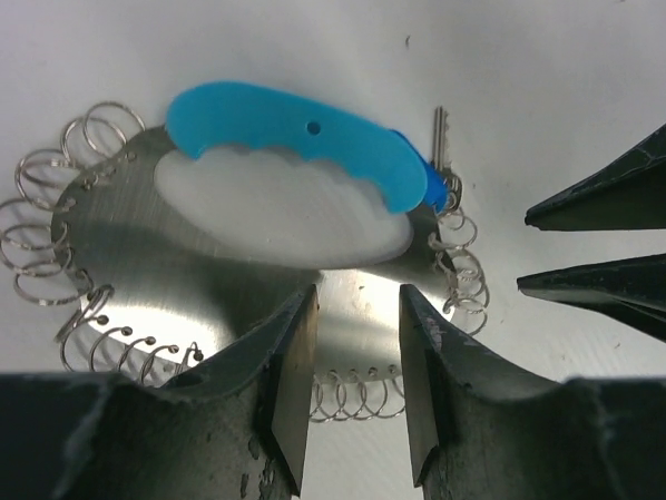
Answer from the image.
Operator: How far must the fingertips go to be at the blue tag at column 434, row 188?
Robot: Approx. 8.1 cm
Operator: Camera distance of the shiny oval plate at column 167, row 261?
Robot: Approx. 17.4 cm
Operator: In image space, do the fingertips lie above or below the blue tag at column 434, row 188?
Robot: Below
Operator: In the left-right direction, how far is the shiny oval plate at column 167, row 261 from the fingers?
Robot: 7.6 cm left
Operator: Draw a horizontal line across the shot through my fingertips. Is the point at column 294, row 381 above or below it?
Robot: Below
